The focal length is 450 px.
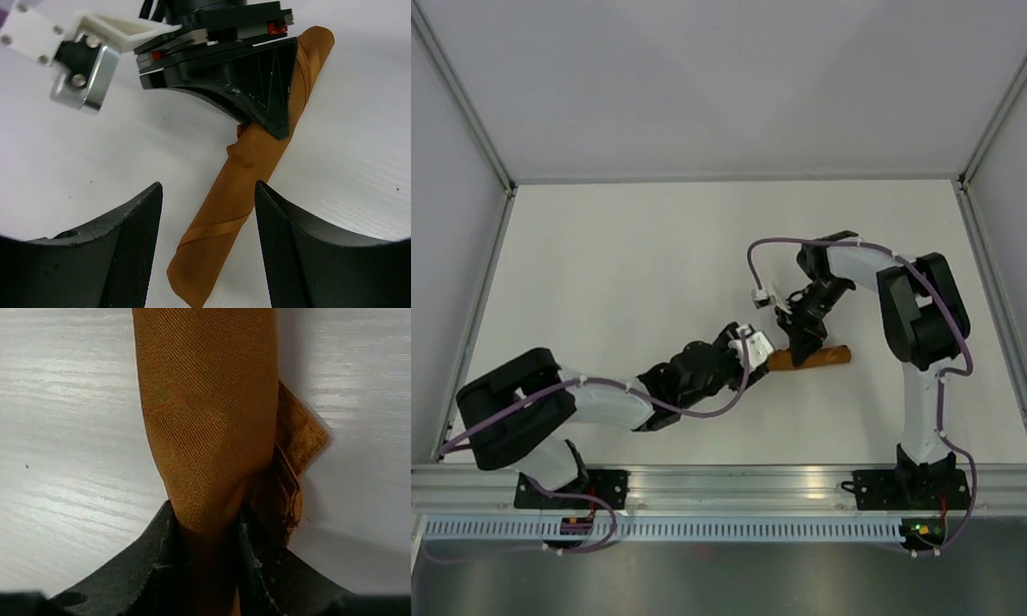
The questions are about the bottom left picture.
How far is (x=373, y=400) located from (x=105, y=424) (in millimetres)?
102

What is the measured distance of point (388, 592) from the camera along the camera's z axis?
0.133 m

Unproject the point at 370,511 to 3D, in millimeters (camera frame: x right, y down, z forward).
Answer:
(48, 14, 130)

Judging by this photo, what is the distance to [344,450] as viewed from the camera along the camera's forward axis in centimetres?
12.9

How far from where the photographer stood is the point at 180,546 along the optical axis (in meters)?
0.123

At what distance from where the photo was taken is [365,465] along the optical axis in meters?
0.127

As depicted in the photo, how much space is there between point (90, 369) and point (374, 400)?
4.19 inches

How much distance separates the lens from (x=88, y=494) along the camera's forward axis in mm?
194

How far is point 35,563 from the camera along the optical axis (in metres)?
0.228

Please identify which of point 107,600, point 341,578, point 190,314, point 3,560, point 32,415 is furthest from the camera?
point 3,560

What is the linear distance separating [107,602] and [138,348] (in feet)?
0.235

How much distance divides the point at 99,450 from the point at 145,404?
0.065 m

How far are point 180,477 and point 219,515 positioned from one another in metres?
0.015

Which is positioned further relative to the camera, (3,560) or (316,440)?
(3,560)

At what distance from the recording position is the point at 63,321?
17.6 centimetres

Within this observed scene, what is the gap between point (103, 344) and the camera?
0.168 meters

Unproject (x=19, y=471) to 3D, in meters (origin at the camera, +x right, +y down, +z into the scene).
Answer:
(-0.089, 0.004, 0.216)

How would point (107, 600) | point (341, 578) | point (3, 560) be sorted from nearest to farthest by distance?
point (107, 600) → point (341, 578) → point (3, 560)

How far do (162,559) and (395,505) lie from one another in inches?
2.67

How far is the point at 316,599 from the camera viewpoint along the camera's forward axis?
7.7cm

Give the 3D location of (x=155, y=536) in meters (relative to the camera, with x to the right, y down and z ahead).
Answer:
(-0.013, 0.019, 0.117)

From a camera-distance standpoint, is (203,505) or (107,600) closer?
(107,600)

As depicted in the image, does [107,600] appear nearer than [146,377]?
Yes
